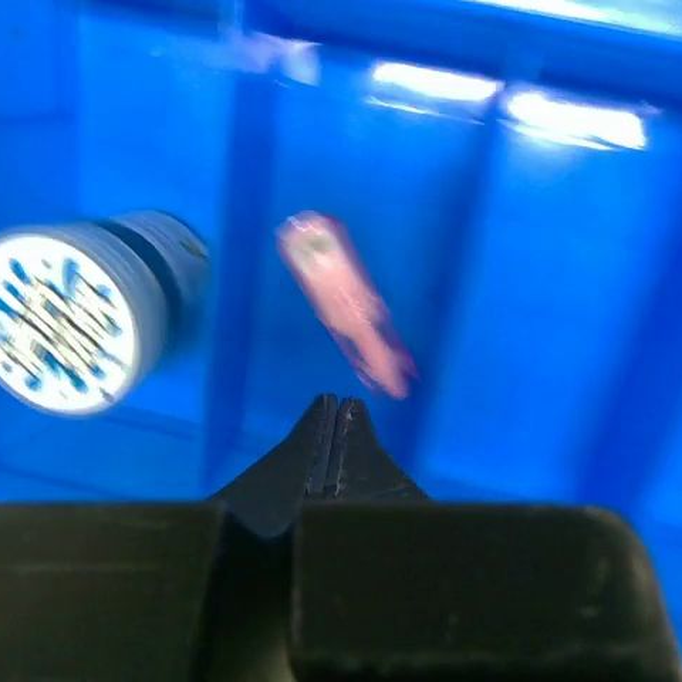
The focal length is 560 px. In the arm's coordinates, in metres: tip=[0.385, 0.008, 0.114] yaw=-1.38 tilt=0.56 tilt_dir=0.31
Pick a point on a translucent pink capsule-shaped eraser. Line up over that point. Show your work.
Translucent pink capsule-shaped eraser: at (316, 247)
Going straight down, the gripper lands at: (363, 320)
Offset right in the picture ≈ -0.019 m
Offset up in the picture ≈ 0.030 m
Picture right, in the arm's axes = (cos(yaw), sin(yaw)) = (cos(-1.38), sin(-1.38)) = (0.190, -0.982)
Picture up, in the arm's axes = (-sin(yaw), cos(yaw)) = (0.982, 0.190)
Move = offset right × picture right + offset up × picture up = -0.019 × (0.190, -0.982) + 0.030 × (0.982, 0.190) = (0.026, 0.024) m
New position = tip + move = (0.385, 0.008) + (0.026, 0.024) = (0.411, 0.032) m
Distance to move = √(0.026² + 0.024²) = 0.035 m
Lined up before the move (within 0.02 m)? 0.035 ≥ 0.02, so no
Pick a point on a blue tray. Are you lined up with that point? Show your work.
Blue tray: at (574, 188)
Going straight down, the gripper lands at: (363, 320)
Offset right in the picture ≈ 0.080 m
Offset up in the picture ≈ 0.053 m
Picture right, in the arm's axes = (cos(yaw), sin(yaw)) = (cos(-1.38), sin(-1.38)) = (0.190, -0.982)
Picture up, in the arm's axes = (-sin(yaw), cos(yaw)) = (0.982, 0.190)
Move = offset right × picture right + offset up × picture up = 0.080 × (0.190, -0.982) + 0.053 × (0.982, 0.190) = (0.067, -0.068) m
New position = tip + move = (0.385, 0.008) + (0.067, -0.068) = (0.452, -0.060) m
Distance to move = √(0.067² + (-0.068)²) = 0.095 m
Lined up (within 0.02 m)? 0.095 ≥ 0.02, so no
